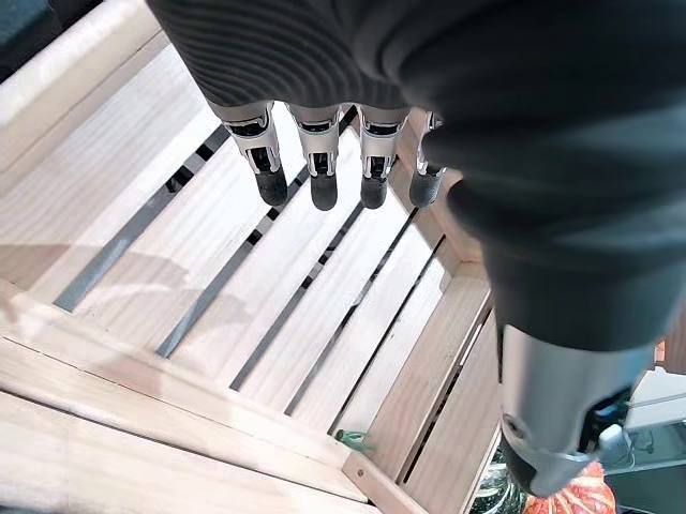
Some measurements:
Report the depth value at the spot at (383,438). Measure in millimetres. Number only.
436
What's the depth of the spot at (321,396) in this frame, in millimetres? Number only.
405
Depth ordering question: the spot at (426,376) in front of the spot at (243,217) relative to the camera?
no
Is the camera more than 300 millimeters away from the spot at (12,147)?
no
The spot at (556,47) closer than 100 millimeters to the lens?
yes
